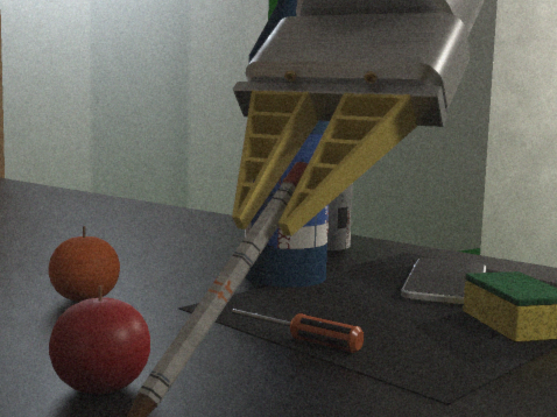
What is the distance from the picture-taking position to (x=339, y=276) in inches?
31.55

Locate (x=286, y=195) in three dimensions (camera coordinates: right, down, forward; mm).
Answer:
(3, -5, 253)

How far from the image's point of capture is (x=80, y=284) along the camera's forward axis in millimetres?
658

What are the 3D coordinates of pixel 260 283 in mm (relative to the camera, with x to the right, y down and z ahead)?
(-19, 77, 760)

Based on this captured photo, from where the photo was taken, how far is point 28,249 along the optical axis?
89.1 cm

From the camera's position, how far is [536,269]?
866mm

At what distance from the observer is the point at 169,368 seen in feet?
0.702

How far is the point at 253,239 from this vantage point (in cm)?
24.1

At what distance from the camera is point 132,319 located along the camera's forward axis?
1.557 ft

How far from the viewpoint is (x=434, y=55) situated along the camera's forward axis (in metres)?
0.269

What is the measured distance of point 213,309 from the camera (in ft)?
0.744

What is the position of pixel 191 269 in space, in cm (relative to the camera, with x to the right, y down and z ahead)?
(-9.6, 6.8, 81.8)
